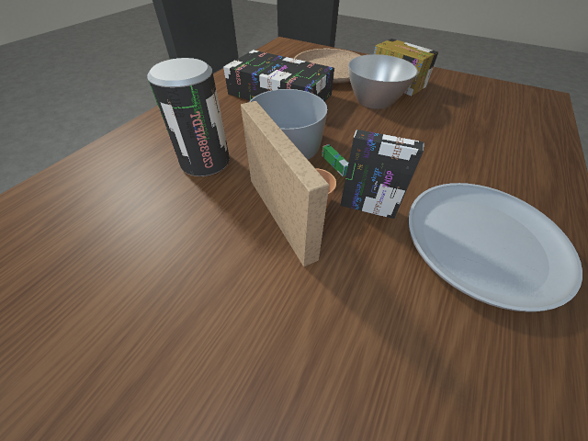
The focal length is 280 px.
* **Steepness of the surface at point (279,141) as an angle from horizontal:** 0°
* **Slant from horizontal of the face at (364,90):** 68°
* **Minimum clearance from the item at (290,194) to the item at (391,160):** 62mm
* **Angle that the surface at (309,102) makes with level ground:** 87°
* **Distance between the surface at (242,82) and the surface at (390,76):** 268mm
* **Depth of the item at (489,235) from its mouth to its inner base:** 12mm
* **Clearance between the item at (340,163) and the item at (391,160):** 39mm
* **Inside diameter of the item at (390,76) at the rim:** 110mm
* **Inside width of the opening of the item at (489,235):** 154mm
